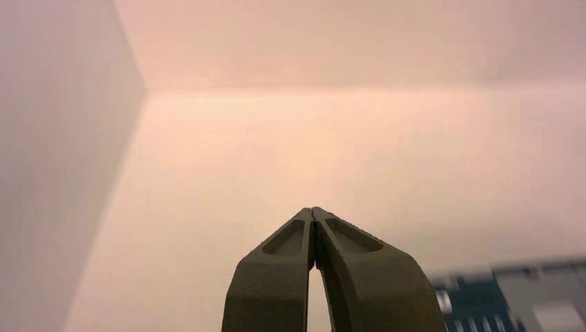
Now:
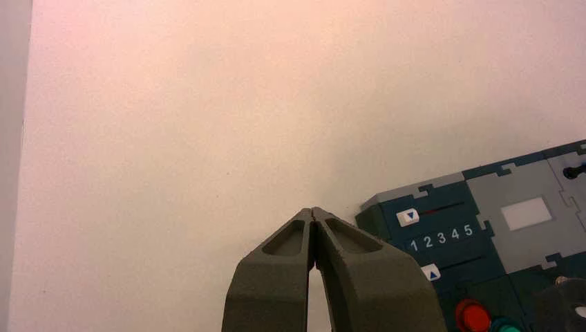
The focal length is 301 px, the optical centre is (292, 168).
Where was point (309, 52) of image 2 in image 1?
[356, 154]
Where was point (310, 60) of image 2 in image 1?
[356, 160]
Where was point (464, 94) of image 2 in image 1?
[491, 205]
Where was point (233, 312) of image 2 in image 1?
on the gripper
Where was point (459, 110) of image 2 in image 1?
[487, 218]
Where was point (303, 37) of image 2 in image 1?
[351, 142]
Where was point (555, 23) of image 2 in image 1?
[571, 158]
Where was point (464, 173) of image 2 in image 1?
[492, 270]
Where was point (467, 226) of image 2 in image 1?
[499, 321]
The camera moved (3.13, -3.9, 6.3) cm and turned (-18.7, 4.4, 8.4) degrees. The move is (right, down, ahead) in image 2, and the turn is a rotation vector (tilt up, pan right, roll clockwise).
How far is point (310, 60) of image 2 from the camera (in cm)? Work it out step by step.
Same point in image 1: (356, 160)
Lens distortion: small
Without the rotation = (356, 160) rotated by (18.7, -4.4, -8.4) degrees = (326, 50)
Disparity in x = 326 − 310 = 16 px
Pixels from centre = 326 − 292 = 34 px
Depth = (focal length × move right − pixels from centre × move ahead) / disparity = (301 × 3.13 − 34 × 6.3) / 16 = (942.13 − 214.2) / 16 = 727.93 / 16 = 45.5 cm
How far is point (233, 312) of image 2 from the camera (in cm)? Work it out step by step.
Same point in image 1: it moves with the camera, so can't triangulate
Depth ≈ 6.9 cm
